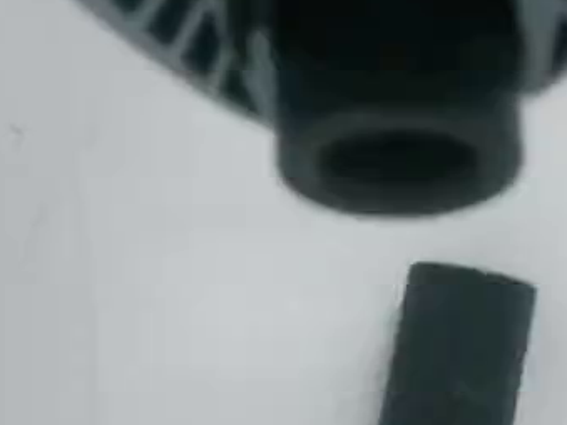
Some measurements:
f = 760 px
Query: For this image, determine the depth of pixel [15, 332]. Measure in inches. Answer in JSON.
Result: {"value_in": 9.9}
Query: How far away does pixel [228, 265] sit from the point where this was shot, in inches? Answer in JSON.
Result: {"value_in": 9.2}
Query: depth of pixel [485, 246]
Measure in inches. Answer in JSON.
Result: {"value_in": 8.6}
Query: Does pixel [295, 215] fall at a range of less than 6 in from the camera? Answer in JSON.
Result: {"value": false}
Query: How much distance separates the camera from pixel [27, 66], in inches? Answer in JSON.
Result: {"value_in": 9.5}
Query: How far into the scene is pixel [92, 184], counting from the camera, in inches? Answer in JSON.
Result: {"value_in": 9.5}
